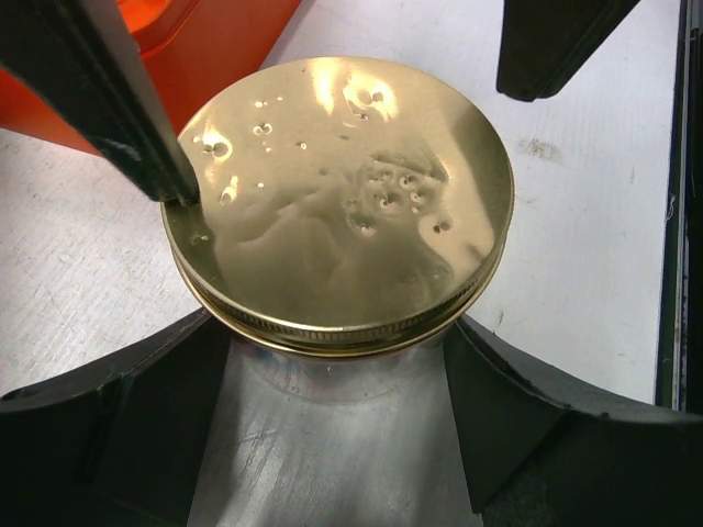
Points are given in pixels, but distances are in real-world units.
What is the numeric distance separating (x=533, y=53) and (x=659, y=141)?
137 millimetres

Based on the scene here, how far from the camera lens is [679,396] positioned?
0.148 meters

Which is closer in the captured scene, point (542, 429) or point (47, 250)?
point (542, 429)

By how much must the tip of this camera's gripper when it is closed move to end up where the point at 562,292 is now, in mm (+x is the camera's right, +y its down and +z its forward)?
(85, -8, 12)

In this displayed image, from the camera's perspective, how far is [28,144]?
0.185 meters

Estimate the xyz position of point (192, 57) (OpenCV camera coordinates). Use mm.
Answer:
(-57, -77, 156)

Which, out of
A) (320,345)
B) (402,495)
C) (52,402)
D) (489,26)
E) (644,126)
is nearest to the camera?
(52,402)

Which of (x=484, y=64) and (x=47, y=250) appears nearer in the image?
(x=47, y=250)

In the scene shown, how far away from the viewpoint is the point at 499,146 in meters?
0.102

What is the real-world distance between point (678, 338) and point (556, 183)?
0.075 m

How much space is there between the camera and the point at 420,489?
130 millimetres

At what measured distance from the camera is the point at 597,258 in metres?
0.168

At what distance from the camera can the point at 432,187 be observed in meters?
0.097

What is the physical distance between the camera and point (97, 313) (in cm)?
15.2

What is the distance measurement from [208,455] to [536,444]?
0.100 meters

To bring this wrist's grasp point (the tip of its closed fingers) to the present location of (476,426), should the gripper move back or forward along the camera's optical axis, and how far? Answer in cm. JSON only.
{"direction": "back", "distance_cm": 4.1}

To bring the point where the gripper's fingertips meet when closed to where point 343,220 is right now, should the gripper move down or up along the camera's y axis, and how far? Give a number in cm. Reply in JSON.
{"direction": "up", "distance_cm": 2.7}

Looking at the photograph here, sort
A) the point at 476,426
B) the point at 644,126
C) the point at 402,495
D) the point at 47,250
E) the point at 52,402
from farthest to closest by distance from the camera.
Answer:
the point at 644,126 > the point at 47,250 > the point at 402,495 > the point at 476,426 > the point at 52,402

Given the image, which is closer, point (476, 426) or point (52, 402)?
point (52, 402)

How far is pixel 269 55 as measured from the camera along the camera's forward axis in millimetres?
215

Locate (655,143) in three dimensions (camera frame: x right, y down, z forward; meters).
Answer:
(0.141, -0.058, 0.197)

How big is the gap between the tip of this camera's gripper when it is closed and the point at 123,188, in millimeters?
105

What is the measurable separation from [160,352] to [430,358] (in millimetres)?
87

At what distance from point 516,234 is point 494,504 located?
0.108m

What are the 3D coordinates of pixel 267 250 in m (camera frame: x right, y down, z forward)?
(-0.017, -0.004, 0.089)

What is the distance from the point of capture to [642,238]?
173mm
